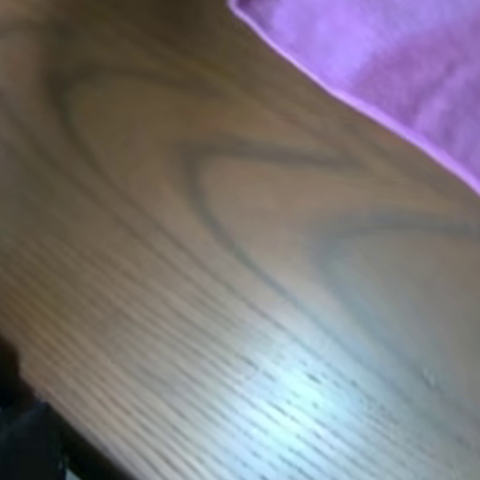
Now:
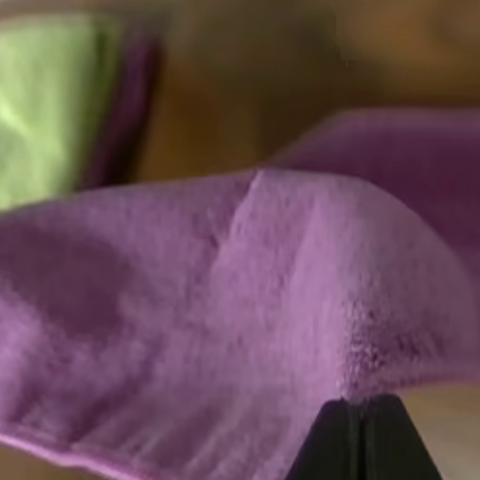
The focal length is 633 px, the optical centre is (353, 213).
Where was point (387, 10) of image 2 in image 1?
out of view
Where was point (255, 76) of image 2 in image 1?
out of view
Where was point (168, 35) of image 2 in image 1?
out of view
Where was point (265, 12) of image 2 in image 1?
out of view
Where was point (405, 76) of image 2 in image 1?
out of view
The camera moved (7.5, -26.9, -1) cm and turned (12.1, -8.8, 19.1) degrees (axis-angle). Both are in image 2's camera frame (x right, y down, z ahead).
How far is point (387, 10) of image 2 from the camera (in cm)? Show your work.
Same point in image 1: out of view, so can't triangulate
Depth ≈ 37.0 cm
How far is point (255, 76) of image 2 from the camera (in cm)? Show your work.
Same point in image 1: out of view, so can't triangulate
Depth ≈ 42.2 cm
